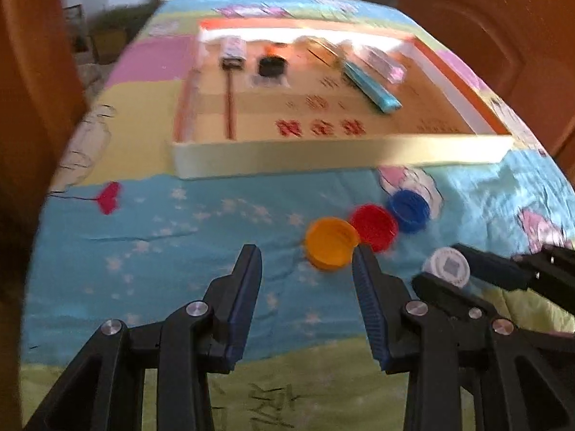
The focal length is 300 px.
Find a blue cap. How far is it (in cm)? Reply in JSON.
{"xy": [406, 205], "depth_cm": 19.4}
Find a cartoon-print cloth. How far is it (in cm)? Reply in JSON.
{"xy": [131, 240], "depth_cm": 15.0}
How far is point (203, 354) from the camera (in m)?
0.064
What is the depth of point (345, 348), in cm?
13.4
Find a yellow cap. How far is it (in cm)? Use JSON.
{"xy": [331, 240], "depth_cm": 16.6}
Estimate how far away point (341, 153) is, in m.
0.204
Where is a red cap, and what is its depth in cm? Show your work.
Position in the image: (374, 222)
Edges: (355, 209), (392, 241)
Size in pixels = sqrt((392 - 355)^2 + (241 - 209)^2) = 49 px
Real size ≈ 3.1 cm
Depth = focal length * real size / size in pixels = 300 * 3.1 / 49 = 19.0 cm
